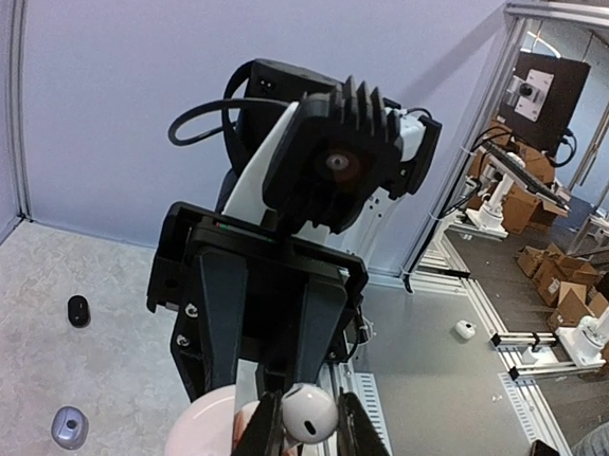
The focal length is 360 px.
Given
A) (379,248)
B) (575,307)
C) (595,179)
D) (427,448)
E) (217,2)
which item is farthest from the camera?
(595,179)

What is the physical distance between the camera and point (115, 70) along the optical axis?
610mm

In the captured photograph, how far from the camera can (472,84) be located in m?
0.675

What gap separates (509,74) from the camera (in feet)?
2.138

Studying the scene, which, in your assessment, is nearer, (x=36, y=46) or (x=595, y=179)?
(x=36, y=46)

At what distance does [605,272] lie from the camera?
2.638 metres

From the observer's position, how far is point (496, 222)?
52.74 inches

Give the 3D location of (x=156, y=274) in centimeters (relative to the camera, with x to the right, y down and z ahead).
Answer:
(-6.7, 2.1, 15.4)

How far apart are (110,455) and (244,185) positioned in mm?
474

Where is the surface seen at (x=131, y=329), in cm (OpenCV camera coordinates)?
(-30.9, 18.3, 58.0)

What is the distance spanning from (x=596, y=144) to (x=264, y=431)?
5.442 meters

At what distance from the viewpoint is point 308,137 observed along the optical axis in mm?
103

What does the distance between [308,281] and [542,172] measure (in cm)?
463.6

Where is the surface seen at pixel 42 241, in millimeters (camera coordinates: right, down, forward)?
(-593, 33, 670)

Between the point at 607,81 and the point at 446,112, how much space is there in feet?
15.722

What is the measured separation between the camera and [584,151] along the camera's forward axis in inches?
150.30

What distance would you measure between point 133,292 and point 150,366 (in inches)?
6.96

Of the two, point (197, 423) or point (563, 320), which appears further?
point (563, 320)

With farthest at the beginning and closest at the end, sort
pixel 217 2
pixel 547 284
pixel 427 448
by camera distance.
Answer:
pixel 547 284 → pixel 217 2 → pixel 427 448

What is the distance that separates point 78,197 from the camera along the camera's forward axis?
75.1 centimetres

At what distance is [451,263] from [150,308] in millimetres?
1077

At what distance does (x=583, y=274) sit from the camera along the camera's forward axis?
253.0cm

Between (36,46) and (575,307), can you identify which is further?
(575,307)
